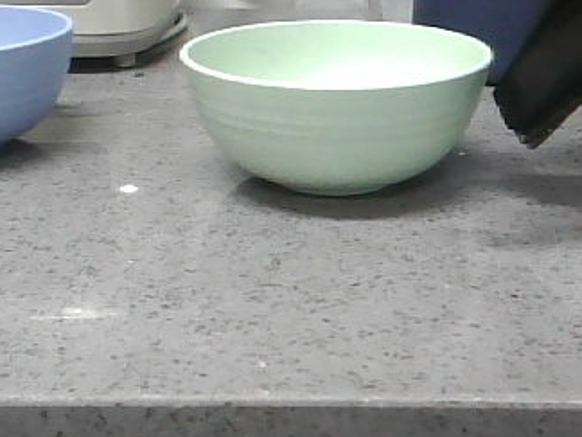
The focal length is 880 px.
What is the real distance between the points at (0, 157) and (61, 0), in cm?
16.9
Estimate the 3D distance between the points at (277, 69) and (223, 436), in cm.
24.4
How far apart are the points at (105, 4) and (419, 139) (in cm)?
30.0
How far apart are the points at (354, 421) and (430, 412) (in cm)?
2.1
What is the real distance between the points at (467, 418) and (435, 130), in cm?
14.2
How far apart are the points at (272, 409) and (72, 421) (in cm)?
5.6
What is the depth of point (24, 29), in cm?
47.7
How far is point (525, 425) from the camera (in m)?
0.245
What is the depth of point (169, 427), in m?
0.247
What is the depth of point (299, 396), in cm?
24.5
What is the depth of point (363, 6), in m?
0.837
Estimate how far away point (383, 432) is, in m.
0.245
